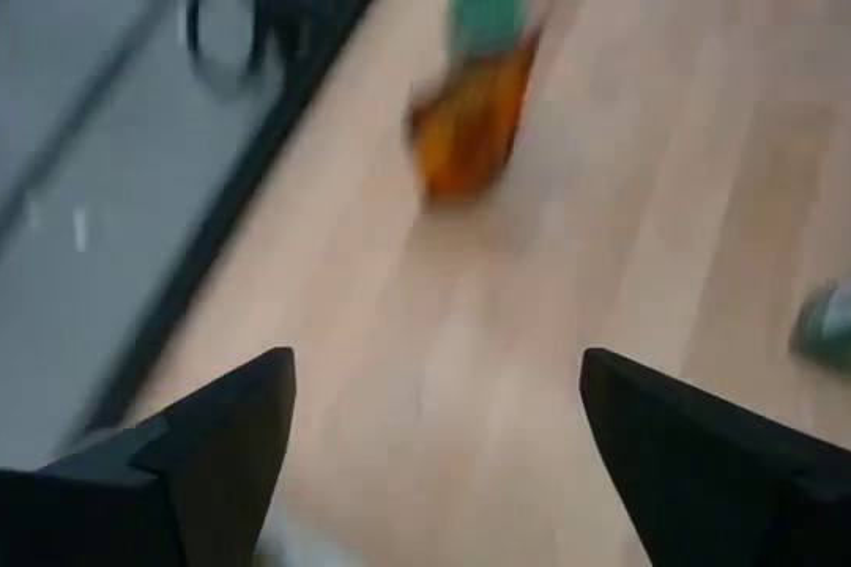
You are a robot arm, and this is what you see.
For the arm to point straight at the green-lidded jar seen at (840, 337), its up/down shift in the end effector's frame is 2.4 inches down.
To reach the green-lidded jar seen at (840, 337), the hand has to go right.
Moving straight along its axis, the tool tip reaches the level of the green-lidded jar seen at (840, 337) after 5.8 inches.
